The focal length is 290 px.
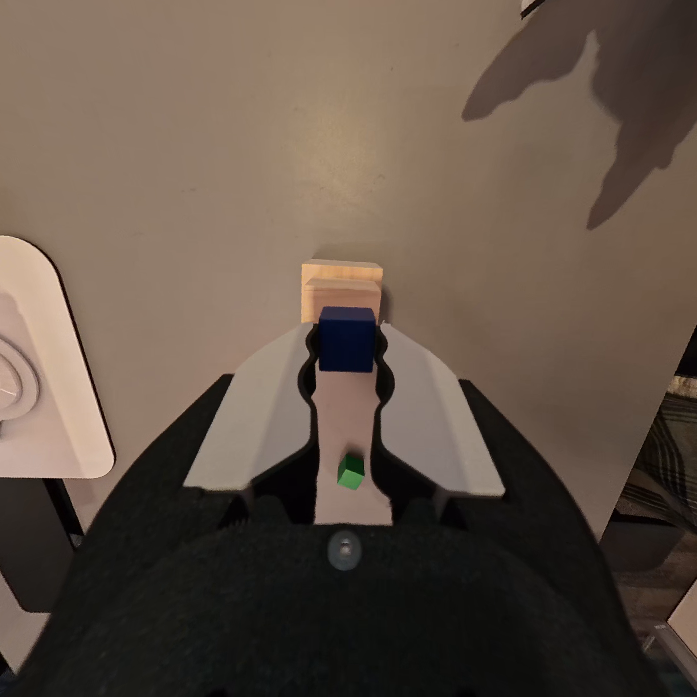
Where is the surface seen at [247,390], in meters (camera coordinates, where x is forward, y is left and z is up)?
(0.087, 0.030, -0.012)

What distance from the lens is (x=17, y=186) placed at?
20.7 cm

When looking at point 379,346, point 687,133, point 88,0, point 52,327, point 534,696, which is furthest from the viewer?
point 52,327

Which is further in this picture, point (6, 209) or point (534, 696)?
point (6, 209)

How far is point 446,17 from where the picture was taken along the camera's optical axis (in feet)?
0.581

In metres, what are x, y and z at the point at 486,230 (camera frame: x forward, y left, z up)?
(0.219, -0.103, 0.089)

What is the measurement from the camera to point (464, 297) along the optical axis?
0.776ft

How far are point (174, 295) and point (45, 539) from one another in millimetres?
338

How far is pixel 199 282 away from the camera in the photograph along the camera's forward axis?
9.12 inches

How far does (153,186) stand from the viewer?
0.682 feet

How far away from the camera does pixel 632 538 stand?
40.0 cm

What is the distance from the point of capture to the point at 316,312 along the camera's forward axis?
0.491ft

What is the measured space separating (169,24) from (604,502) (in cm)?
54.4

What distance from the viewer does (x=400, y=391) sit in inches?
3.48

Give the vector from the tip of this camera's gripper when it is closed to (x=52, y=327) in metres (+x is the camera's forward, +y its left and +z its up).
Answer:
(0.096, 0.242, 0.007)

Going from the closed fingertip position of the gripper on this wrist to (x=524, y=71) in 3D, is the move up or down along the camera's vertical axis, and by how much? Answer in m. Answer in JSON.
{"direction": "up", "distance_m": 0.167}

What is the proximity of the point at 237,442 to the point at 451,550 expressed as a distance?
0.167 ft

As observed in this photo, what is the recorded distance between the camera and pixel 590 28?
17.9cm

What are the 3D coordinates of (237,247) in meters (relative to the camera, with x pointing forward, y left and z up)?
(0.223, 0.084, 0.077)

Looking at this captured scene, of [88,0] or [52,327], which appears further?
[52,327]

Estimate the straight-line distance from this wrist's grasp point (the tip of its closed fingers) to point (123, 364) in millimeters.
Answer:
226

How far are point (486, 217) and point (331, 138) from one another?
12.4 cm

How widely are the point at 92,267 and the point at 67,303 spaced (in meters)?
0.041

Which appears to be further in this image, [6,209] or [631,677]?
[6,209]

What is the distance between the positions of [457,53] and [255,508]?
26.4 centimetres

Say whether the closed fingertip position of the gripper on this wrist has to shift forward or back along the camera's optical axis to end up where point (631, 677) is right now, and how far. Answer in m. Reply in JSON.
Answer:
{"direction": "back", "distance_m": 0.103}

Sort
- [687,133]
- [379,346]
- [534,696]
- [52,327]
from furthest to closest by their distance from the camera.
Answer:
[52,327] → [687,133] → [379,346] → [534,696]
